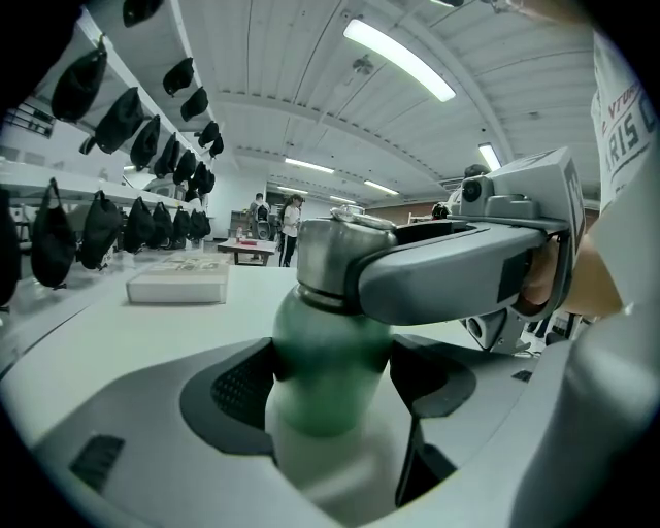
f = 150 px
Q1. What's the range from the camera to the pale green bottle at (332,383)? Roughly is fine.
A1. 8cm

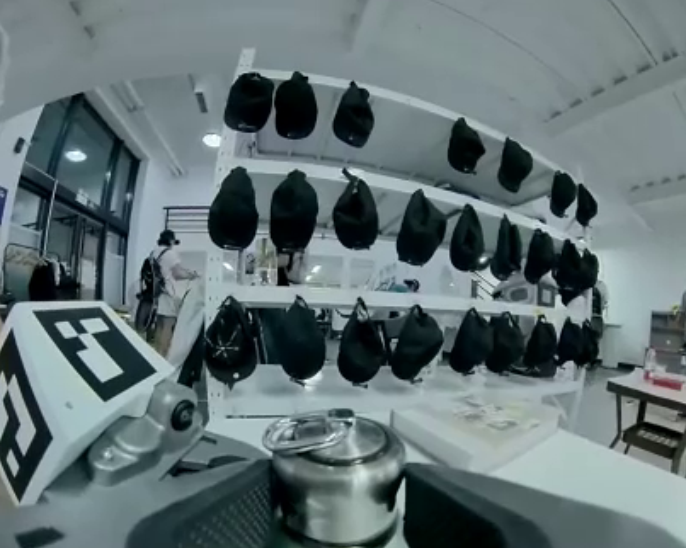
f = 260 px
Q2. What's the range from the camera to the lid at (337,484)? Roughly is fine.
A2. 8cm

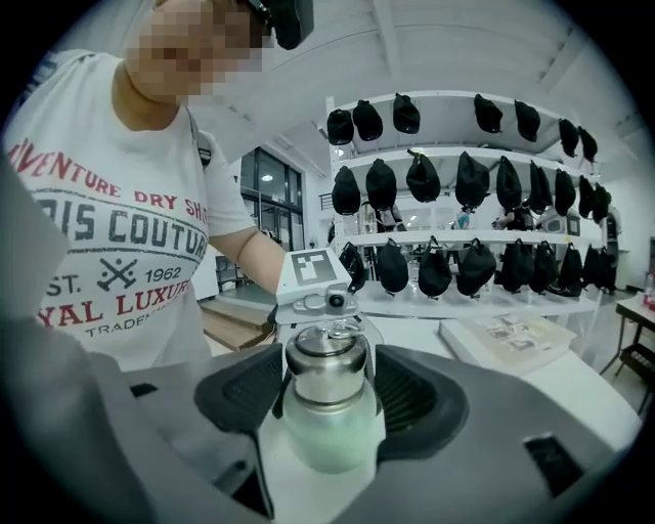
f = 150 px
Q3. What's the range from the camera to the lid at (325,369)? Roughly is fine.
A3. 8cm

